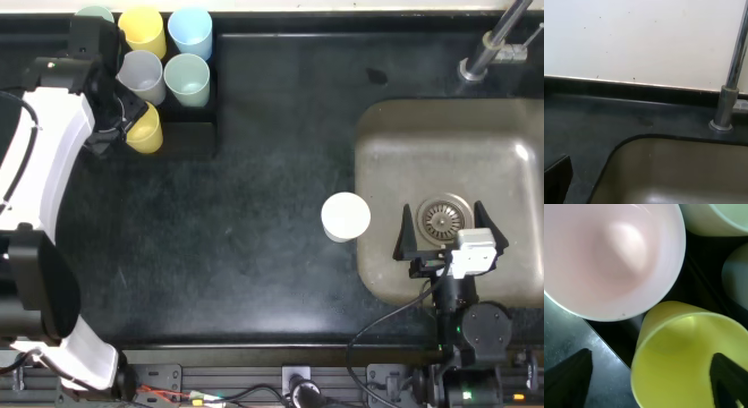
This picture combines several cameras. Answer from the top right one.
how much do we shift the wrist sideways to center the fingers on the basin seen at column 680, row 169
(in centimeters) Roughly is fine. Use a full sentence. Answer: In the left-right direction, the basin seen at column 680, row 169 is displaced from the claw by 4 cm to the right.
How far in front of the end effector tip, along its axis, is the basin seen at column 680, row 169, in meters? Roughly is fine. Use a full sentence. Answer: Projected onto the approach axis, the distance from the fingertips to the basin seen at column 680, row 169 comes to 0.22 m.
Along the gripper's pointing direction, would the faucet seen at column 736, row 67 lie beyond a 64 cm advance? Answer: No
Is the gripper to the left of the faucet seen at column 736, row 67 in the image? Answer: Yes
